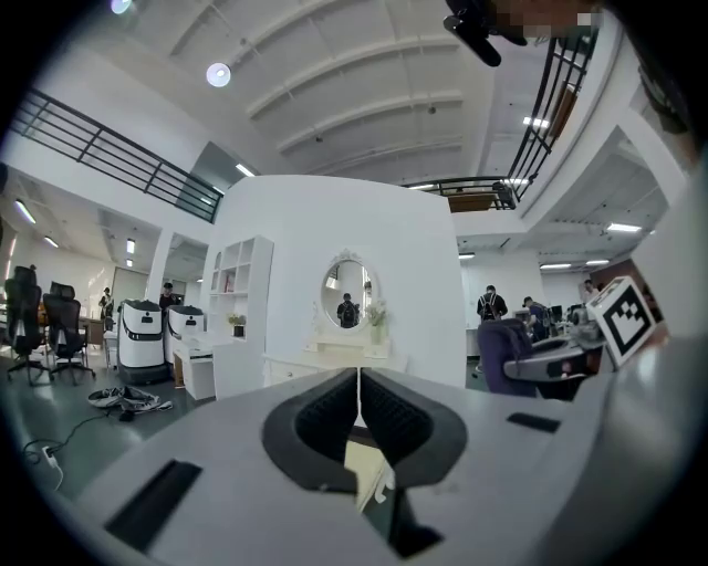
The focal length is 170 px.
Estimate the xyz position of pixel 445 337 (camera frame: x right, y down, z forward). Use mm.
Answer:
(650, 394, 1075)

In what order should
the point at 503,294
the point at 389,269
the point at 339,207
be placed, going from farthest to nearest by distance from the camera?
the point at 503,294, the point at 339,207, the point at 389,269

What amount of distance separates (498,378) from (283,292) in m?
1.762

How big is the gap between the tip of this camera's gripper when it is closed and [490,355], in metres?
0.203

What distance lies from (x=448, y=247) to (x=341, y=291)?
0.945 meters

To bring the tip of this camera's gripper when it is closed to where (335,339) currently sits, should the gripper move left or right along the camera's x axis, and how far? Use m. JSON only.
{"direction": "left", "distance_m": 0.156}

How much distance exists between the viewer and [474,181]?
287.8cm

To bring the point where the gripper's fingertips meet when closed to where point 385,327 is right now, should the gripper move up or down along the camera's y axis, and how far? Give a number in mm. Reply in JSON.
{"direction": "down", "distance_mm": 288}

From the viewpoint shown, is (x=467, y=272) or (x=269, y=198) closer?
(x=269, y=198)

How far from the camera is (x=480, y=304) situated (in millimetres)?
2638

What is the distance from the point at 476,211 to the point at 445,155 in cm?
333.8

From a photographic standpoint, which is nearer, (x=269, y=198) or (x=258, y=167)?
(x=269, y=198)

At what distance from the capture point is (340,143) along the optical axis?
160.18 inches

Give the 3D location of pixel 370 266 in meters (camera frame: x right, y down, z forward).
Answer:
(0.128, -0.132, 1.362)

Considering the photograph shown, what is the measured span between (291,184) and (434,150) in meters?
4.748

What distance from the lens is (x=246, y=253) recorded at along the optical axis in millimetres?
1711

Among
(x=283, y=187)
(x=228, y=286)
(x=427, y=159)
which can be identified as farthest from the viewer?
(x=427, y=159)

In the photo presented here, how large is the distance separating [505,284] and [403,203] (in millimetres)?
3666

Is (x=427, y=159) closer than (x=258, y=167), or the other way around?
(x=258, y=167)

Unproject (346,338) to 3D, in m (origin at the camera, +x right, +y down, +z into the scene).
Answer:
(-0.061, 0.443, 1.272)

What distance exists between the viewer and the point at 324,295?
4.794 feet

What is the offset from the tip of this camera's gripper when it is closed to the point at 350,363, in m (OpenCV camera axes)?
(-0.036, 0.457, 0.884)

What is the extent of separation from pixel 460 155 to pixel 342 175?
4.013 meters

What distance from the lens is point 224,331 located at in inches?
68.57

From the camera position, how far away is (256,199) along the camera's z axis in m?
2.250

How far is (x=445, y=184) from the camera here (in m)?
2.940

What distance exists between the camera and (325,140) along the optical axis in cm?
396.6
